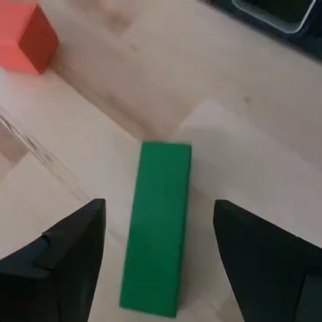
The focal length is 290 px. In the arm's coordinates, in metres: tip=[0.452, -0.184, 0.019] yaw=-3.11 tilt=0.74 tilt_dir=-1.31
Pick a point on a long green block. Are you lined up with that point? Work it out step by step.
Long green block: at (156, 227)
Going straight down, the gripper lands at: (169, 220)
Gap right in the image ≈ -0.006 m
Gap up in the image ≈ -0.003 m
Image right, in the arm's axes = (cos(yaw), sin(yaw)) = (cos(-3.11), sin(-3.11)) = (-1.000, -0.032)
Image up, in the arm's axes = (-sin(yaw), cos(yaw)) = (0.032, -1.000)
Move = gap right × image right + gap up × image up = -0.006 × (-1.000, -0.032) + (-0.003) × (0.032, -1.000) = (0.006, 0.003) m
New position = tip + move = (0.452, -0.184) + (0.006, 0.003) = (0.458, -0.181) m
Distance to move = √(0.006² + 0.003²) = 0.007 m
Lined up (within 0.02 m)? 0.007 < 0.02, so yes
